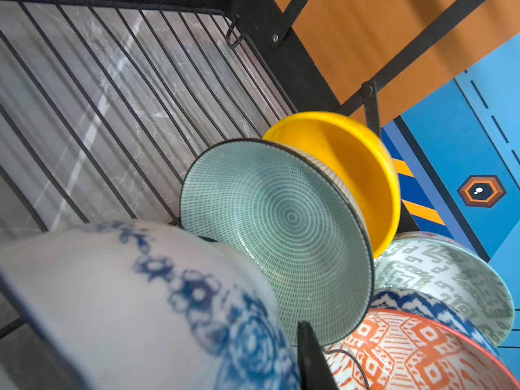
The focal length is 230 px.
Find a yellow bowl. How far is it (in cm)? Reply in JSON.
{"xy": [327, 134], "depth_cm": 15.3}
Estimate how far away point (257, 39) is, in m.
0.247
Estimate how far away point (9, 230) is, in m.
0.116
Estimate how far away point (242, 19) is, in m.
0.245
